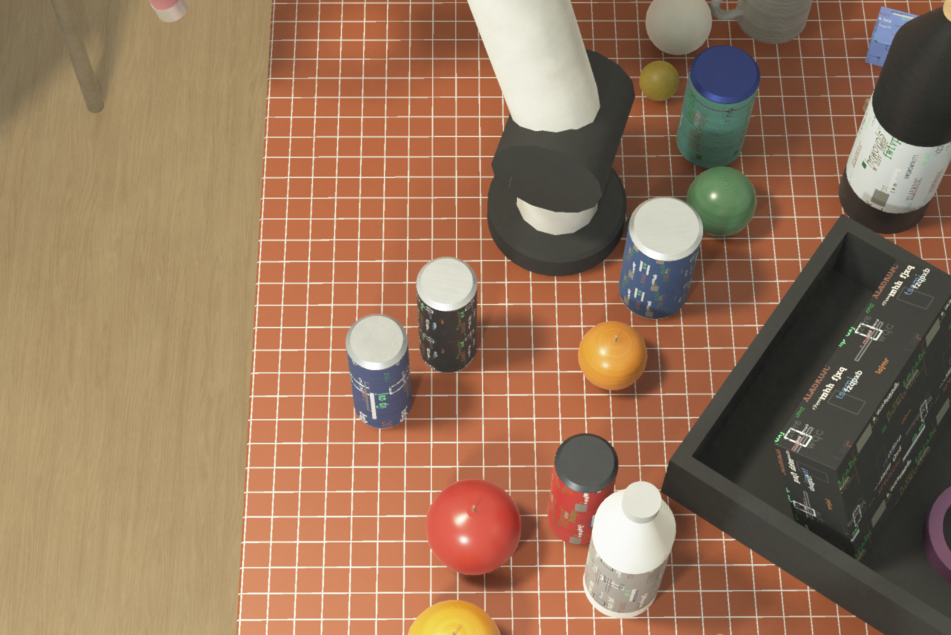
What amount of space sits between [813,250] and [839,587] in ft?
1.151

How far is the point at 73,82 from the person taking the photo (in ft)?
9.284

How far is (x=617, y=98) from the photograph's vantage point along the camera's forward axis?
151.0 centimetres

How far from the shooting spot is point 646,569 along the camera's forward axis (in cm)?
137.5

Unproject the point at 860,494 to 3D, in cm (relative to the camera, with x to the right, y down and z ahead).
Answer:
(32.2, 14.8, 143.4)

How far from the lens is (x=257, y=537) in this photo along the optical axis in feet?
4.983

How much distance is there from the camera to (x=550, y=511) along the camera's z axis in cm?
149.5

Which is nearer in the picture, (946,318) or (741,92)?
(946,318)

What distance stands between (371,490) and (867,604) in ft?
1.453

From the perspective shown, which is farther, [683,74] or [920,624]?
[683,74]

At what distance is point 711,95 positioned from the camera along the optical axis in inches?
62.62

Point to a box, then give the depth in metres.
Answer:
(871,411), 1.395 metres

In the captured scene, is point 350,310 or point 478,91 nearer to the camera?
point 350,310

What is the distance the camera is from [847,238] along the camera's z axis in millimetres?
1588

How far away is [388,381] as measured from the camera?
1.475 metres

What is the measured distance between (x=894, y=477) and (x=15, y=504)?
144.7 cm

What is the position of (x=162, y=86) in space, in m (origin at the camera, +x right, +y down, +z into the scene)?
(-0.515, -0.380, 2.827)

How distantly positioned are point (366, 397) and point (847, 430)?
0.414 meters
